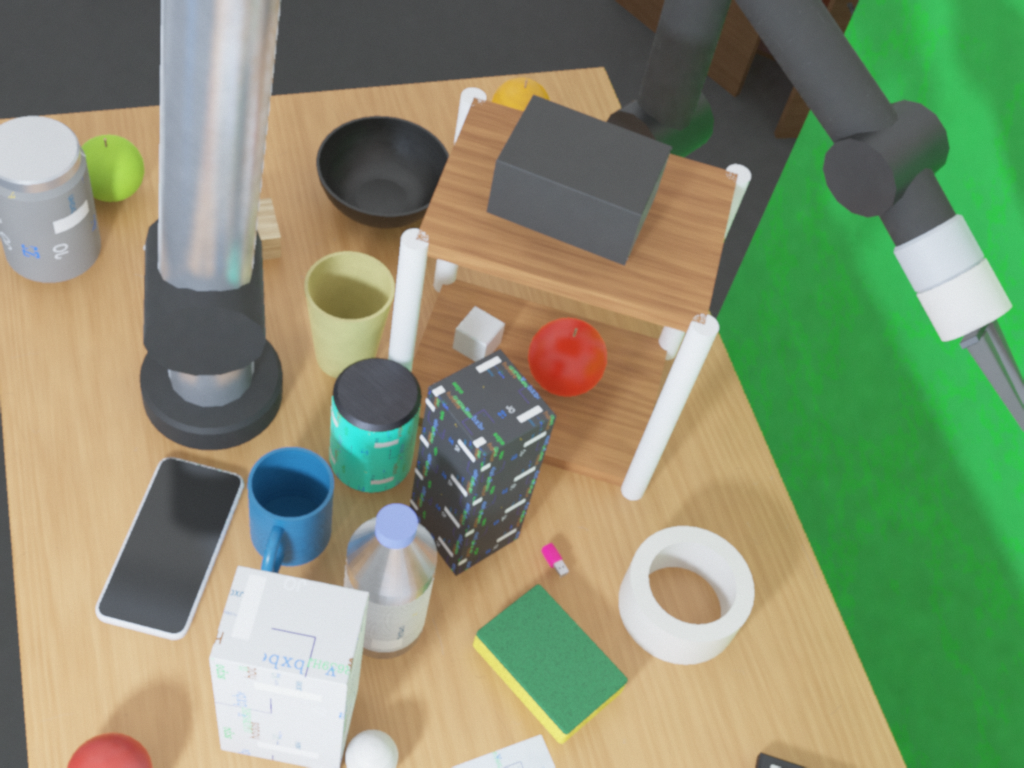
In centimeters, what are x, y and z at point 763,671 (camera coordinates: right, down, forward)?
(21.4, 24.4, 110.9)

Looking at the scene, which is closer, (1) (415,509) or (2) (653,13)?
(1) (415,509)

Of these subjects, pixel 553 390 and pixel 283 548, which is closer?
pixel 283 548

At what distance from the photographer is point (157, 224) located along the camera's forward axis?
105.4 centimetres

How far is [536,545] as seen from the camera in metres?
1.15

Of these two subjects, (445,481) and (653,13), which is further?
(653,13)

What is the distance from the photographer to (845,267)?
1.66m

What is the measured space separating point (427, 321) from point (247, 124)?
41.9 centimetres

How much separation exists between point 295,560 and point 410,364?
191 millimetres

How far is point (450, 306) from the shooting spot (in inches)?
49.66

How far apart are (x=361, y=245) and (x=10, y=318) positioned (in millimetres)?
338

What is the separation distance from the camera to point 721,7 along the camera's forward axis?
1.11 metres

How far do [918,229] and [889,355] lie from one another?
53.7cm

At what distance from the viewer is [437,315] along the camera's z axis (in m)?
1.25

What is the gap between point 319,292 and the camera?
3.869ft

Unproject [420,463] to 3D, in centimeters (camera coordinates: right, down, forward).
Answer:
(-7.5, 6.5, 106.7)

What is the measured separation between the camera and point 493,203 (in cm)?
100.4
